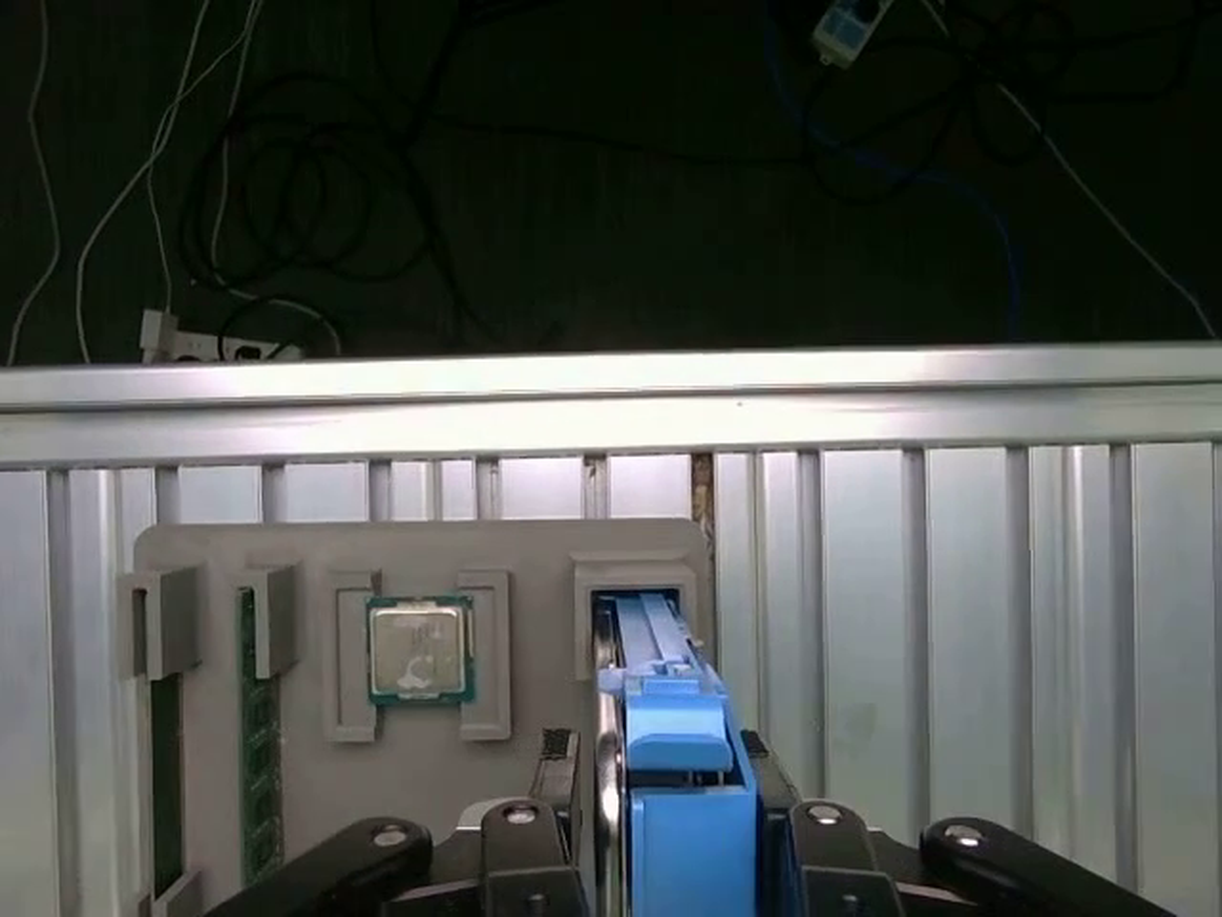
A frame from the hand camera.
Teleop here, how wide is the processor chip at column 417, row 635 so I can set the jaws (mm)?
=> Around 34 millimetres.
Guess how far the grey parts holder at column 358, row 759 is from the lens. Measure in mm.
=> Around 271 millimetres.
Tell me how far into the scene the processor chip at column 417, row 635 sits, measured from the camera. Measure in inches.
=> Around 10.2 inches.
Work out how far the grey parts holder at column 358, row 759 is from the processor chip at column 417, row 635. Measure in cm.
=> Around 5.5 centimetres.
